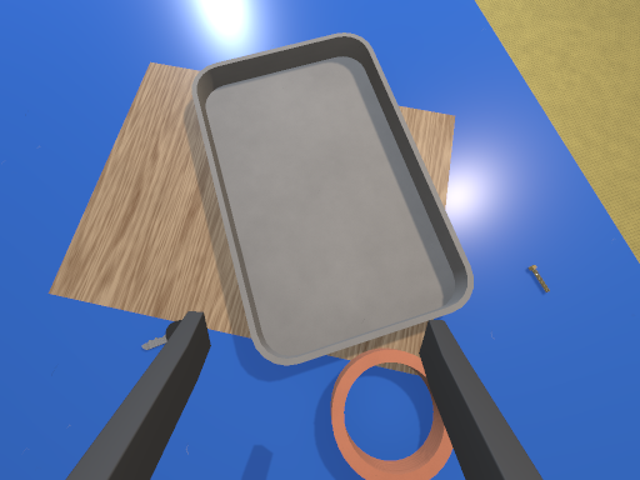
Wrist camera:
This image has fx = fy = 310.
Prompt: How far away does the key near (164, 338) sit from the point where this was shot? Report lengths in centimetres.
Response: 27.2

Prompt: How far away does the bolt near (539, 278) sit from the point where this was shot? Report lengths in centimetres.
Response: 28.7

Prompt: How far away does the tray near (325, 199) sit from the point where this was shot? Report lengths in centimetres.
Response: 30.8

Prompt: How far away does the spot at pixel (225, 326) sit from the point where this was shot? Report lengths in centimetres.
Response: 27.8

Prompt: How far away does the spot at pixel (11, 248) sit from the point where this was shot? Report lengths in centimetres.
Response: 29.7

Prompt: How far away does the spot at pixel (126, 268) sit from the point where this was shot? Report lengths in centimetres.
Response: 29.2

